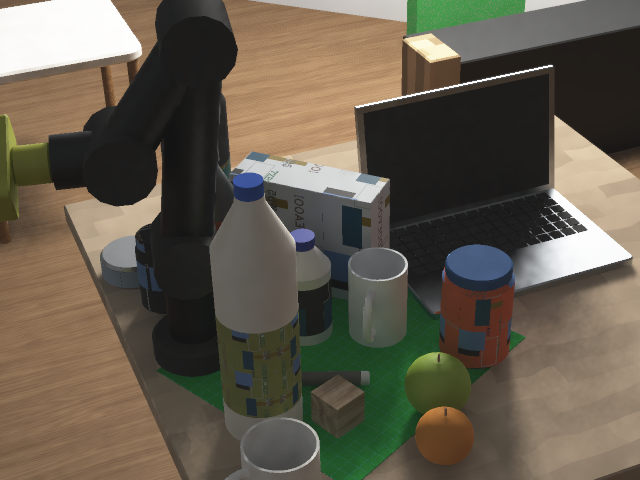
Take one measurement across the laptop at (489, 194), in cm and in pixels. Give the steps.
Real size ≈ 30.2 cm
Edges: (459, 84), (518, 295)
Apparent size = √((518 − 459)² + (295 − 84)²) = 219 px
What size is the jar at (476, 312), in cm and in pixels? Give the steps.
Real size ≈ 14.5 cm
Edges: (474, 368), (479, 245)
Apparent size = √((479 − 474)² + (368 − 245)²) = 123 px
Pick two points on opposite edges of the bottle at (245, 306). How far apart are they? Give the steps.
Real size ≈ 8.4 cm
Edges: (215, 308), (297, 303)
Apparent size = √((297 − 215)² + (308 − 303)²) = 82 px
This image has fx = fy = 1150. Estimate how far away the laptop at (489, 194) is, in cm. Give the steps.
Depth = focal length × real size ÷ apparent size = 1150 × 30.2 ÷ 219 = 158.6 cm
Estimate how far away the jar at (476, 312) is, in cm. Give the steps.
Depth = focal length × real size ÷ apparent size = 1150 × 14.5 ÷ 123 = 135.6 cm
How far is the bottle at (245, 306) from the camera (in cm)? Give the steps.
Depth = focal length × real size ÷ apparent size = 1150 × 8.4 ÷ 82 = 117.8 cm
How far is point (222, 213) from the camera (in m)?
1.417
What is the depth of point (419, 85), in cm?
264.5
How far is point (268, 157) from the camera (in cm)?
148.9
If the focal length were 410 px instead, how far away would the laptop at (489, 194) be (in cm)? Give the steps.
Depth = focal length × real size ÷ apparent size = 410 × 30.2 ÷ 219 = 56.5 cm
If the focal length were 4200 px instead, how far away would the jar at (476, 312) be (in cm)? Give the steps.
Depth = focal length × real size ÷ apparent size = 4200 × 14.5 ÷ 123 = 495.1 cm
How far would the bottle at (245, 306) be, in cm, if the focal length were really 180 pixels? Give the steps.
Depth = focal length × real size ÷ apparent size = 180 × 8.4 ÷ 82 = 18.4 cm
